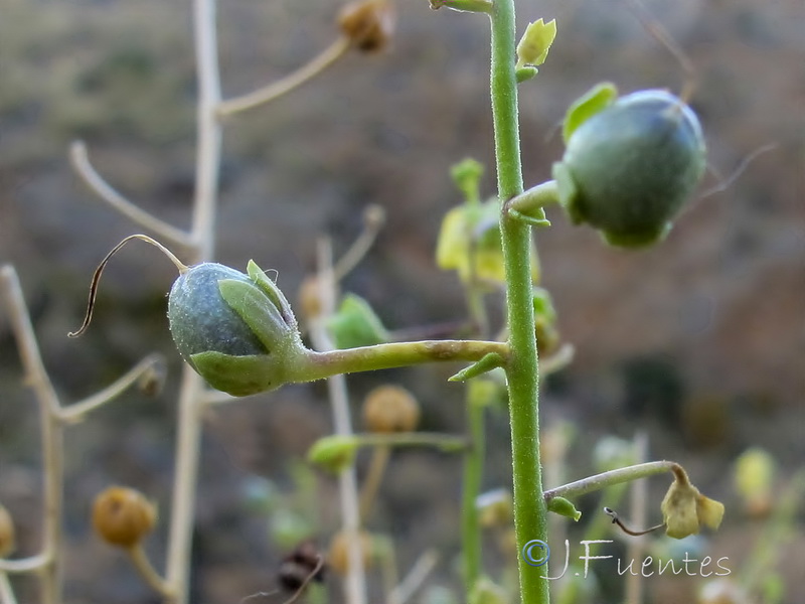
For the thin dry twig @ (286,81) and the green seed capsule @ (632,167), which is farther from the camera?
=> the thin dry twig
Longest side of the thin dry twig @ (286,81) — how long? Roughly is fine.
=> 0.01 m
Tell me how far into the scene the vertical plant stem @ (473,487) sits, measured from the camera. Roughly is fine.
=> 0.09 m
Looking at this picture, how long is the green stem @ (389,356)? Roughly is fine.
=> 0.01 m
